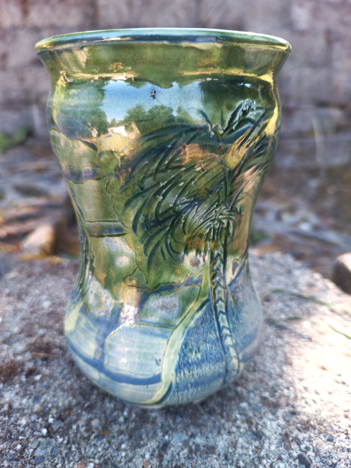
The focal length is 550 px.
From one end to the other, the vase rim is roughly 103 millimetres.
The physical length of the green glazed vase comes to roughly 178 millimetres.
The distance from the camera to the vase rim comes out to 224 millimetres.
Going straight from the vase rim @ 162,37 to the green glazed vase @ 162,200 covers 72 millimetres.
